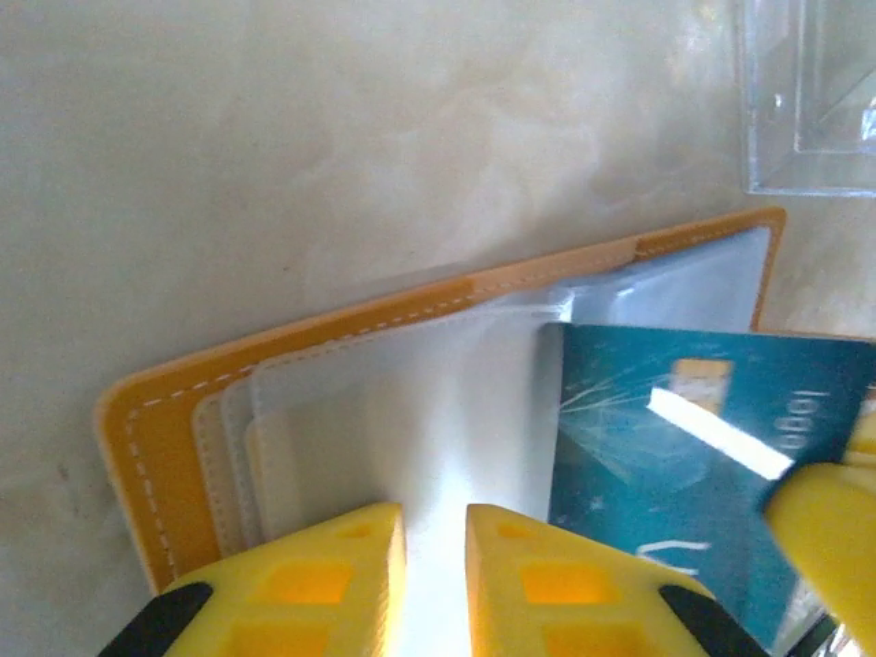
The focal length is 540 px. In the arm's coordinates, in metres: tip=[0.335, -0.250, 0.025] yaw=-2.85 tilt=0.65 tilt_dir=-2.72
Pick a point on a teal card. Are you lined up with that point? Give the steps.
Teal card: at (643, 486)
Spot straight below the gripper: (416, 513)
Error right in the image ≈ 0.041 m
Error up in the image ≈ -0.001 m
Image right, in the arm's axes = (cos(yaw), sin(yaw)) = (cos(-2.85), sin(-2.85)) = (-0.958, -0.287)
Image up, in the arm's axes = (-sin(yaw), cos(yaw)) = (0.287, -0.958)
Move = error right × image right + error up × image up = 0.041 × (-0.958, -0.287) + (-0.001) × (0.287, -0.958) = (-0.040, -0.011) m
Goal = tip + move = (0.335, -0.250) + (-0.040, -0.011) = (0.295, -0.261) m
Distance to move = √((-0.040)² + (-0.011)²) = 0.041 m
Lined up (within 0.02 m)? 0.041 ≥ 0.02, so no
